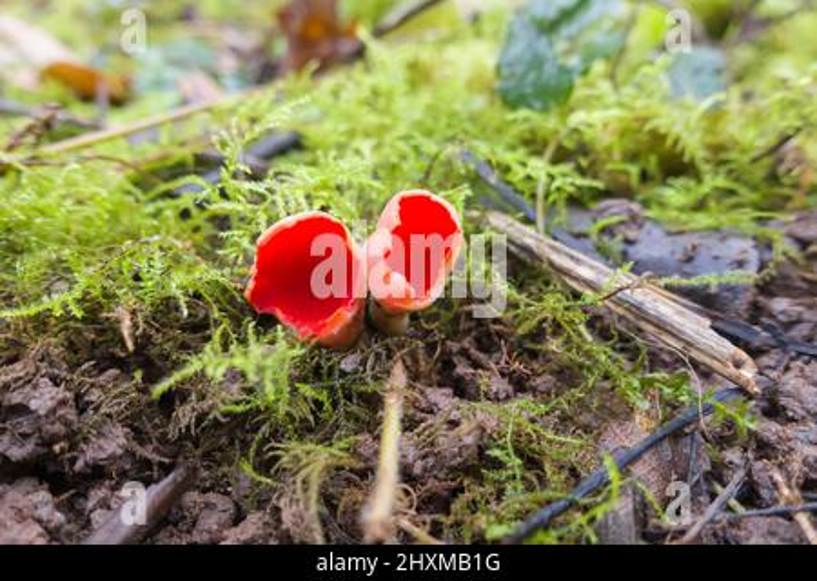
1. which is deeper the wooden stick @ x=636, y=302 or the brown fallen leaf @ x=88, y=82
The brown fallen leaf
2. Check the length of the scarlet elf cup fungus @ x=411, y=256.
Around 4.7 cm
3. Width of the scarlet elf cup fungus @ x=411, y=256 greater than 1.2 cm?
Yes
4. Jaw opening for the wooden stick @ x=636, y=302?
Around 1.3 cm
